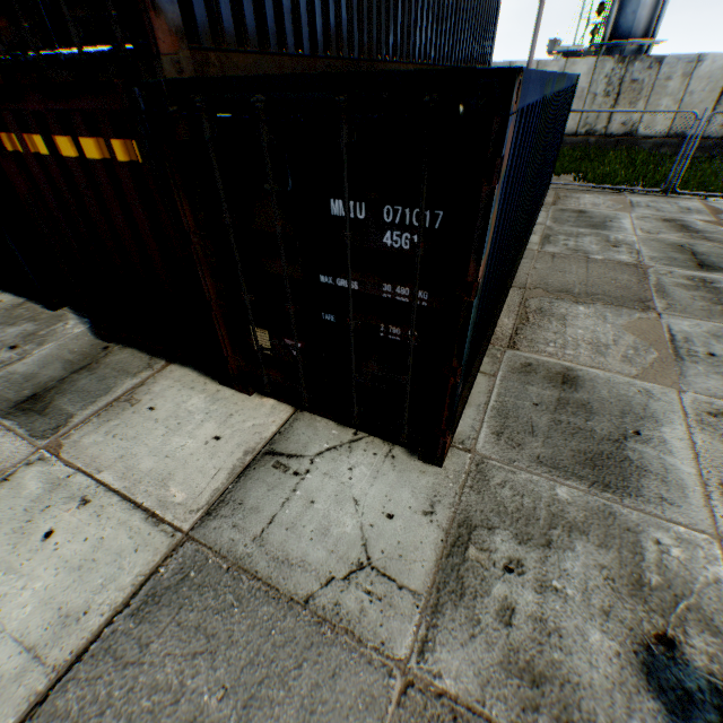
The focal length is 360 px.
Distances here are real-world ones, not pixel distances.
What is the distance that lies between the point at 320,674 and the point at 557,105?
780cm

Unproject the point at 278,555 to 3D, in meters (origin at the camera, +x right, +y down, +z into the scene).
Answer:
(-0.66, 1.55, 2.88)

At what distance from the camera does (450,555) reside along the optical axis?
113 inches

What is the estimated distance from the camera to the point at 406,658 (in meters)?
2.36

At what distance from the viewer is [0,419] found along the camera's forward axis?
4133 millimetres

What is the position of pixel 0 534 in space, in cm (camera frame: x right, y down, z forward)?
(-306, 147, 306)

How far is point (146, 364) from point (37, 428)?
1323 mm

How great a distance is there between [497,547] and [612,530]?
3.27 feet

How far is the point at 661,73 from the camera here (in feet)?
50.5

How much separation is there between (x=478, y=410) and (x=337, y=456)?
66.5 inches

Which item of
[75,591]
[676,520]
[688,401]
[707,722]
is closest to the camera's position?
[707,722]

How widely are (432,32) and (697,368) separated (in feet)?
24.0

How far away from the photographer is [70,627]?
99.3 inches

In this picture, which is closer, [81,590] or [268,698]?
[268,698]

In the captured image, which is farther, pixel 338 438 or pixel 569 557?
pixel 338 438

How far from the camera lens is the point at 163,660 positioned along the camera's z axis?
2369mm

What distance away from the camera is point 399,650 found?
2.39 metres

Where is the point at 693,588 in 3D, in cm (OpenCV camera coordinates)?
(243, 166, 264)

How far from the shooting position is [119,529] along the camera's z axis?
308 centimetres

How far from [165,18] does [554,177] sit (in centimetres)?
1558

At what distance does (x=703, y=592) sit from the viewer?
8.59ft

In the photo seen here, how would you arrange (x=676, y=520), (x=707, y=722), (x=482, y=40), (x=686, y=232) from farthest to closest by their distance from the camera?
1. (x=482, y=40)
2. (x=686, y=232)
3. (x=676, y=520)
4. (x=707, y=722)

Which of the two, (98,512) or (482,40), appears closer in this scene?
(98,512)
